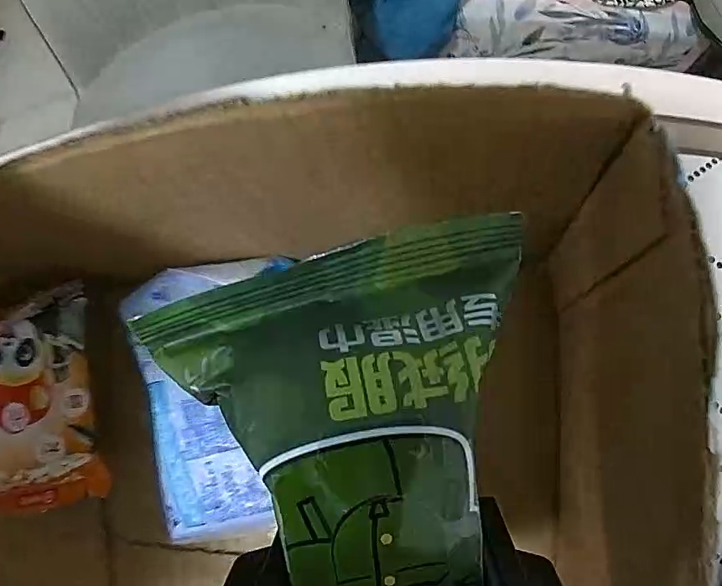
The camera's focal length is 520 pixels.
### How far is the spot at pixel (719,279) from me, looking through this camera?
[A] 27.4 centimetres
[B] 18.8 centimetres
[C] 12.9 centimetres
[B] 18.8 centimetres

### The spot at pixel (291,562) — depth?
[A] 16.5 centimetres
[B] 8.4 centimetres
[B] 8.4 centimetres

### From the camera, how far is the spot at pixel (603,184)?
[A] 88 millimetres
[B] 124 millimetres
[B] 124 millimetres

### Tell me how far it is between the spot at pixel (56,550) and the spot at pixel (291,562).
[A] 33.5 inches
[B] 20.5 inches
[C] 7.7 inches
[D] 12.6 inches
[C] 7.7 inches

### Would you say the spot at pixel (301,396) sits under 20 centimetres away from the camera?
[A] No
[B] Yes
[B] Yes

